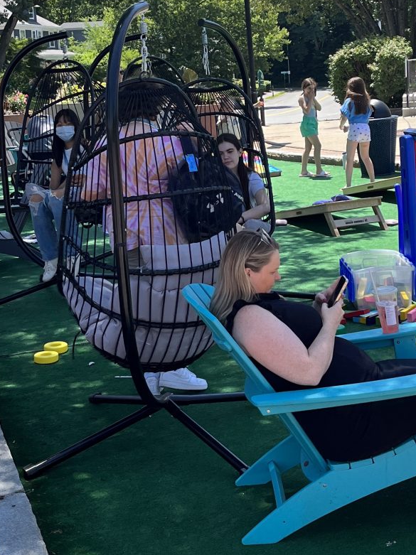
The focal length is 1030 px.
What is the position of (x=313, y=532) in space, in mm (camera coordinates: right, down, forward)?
(418, 993, 4137)

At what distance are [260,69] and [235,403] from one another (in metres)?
26.9

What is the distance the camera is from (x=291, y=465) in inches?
175

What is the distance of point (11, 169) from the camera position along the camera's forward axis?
1400 centimetres

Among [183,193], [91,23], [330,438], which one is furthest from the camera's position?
[91,23]

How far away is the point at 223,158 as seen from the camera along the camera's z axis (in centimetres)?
734

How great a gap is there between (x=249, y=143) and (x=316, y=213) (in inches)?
65.7

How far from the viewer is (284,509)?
4015mm

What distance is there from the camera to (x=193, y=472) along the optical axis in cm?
487

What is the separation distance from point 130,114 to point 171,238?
45.4 inches

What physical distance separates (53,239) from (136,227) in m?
3.53

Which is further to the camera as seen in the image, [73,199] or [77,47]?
[77,47]

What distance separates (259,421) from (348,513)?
1233 millimetres

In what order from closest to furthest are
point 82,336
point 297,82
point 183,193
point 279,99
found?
point 183,193, point 82,336, point 279,99, point 297,82

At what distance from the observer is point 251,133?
7584 mm

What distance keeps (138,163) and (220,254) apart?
0.93 metres

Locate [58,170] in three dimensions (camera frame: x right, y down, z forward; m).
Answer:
(-1.23, -0.89, 8.45)

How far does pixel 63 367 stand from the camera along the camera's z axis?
22.0 ft

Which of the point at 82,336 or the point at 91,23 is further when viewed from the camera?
the point at 91,23

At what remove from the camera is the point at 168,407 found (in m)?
5.23

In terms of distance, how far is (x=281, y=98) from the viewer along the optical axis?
175ft

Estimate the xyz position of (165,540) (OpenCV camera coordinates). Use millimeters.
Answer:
(-166, 1034, 4205)

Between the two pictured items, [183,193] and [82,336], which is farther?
[82,336]
